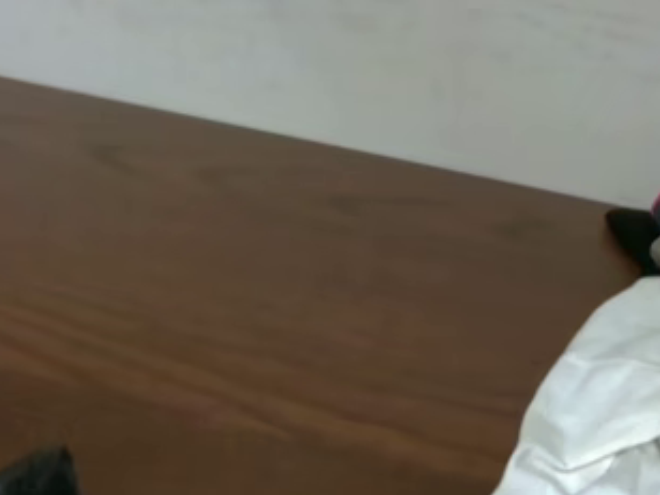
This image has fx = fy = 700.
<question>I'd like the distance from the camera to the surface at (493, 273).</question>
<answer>Around 470 millimeters.</answer>
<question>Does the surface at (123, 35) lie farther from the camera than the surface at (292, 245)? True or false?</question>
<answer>true</answer>
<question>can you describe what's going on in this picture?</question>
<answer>most of the view is an empty brown wood-grain surface with a pale area behind it. some crumpled white material sits at the lower right, with something black just above it. there's also a dark shape poking into the bottom left corner.</answer>
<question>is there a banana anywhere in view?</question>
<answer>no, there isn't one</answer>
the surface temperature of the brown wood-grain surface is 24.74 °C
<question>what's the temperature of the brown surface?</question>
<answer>24.74 °C</answer>
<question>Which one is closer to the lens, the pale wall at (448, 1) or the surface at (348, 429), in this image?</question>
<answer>The surface at (348, 429), it seems.</answer>
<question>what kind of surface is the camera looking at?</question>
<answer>it's a brown surface with a wood grain look.</answer>
